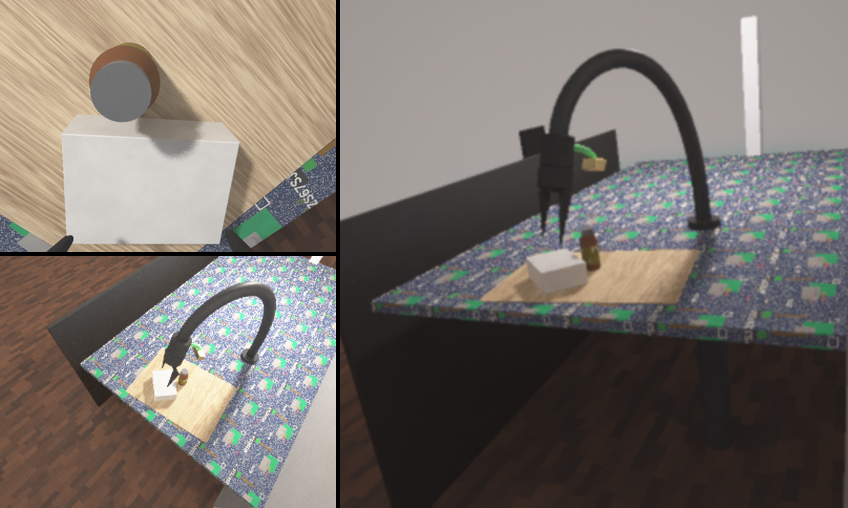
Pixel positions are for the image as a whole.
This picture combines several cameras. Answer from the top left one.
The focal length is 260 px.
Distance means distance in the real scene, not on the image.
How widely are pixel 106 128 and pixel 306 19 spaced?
191 millimetres

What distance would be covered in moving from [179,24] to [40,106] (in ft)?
0.450

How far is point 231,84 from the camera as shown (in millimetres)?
232

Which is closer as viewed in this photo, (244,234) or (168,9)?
(168,9)

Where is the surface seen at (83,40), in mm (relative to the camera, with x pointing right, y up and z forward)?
(-68, 69, 208)

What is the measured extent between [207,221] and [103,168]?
3.90 inches

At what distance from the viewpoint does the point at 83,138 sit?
18.5 centimetres

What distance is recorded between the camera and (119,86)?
0.126m

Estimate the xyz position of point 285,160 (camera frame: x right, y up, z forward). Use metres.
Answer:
(0.121, -0.035, 0.264)

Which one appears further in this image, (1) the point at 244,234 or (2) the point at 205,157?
(1) the point at 244,234

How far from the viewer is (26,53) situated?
20.7cm

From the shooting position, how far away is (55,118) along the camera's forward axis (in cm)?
22.7

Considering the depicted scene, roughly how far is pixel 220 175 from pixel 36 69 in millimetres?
173

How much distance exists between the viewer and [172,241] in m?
0.224

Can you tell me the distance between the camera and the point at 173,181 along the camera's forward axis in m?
0.204

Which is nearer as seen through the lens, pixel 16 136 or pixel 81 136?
pixel 81 136

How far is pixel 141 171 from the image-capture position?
0.198 m
